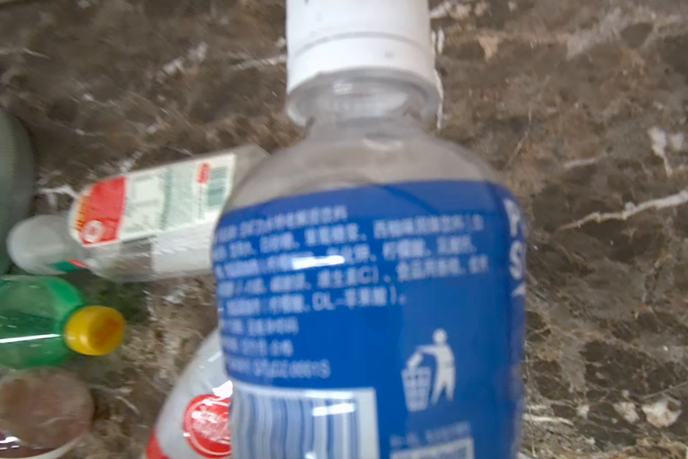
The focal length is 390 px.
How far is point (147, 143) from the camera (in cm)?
33.0
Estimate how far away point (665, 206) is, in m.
0.21
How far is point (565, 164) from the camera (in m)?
0.23
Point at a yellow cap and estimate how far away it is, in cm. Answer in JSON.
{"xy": [93, 327], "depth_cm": 25.2}
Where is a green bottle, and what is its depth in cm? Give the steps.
Location: (16, 319)
Opposite edges: (16, 276), (16, 367)
Span in the image = 367 - 276 = 91 px
True span ~ 5.7 cm
Depth = focal length * true span / span in the image = 390 * 5.7 / 91 = 24.4 cm
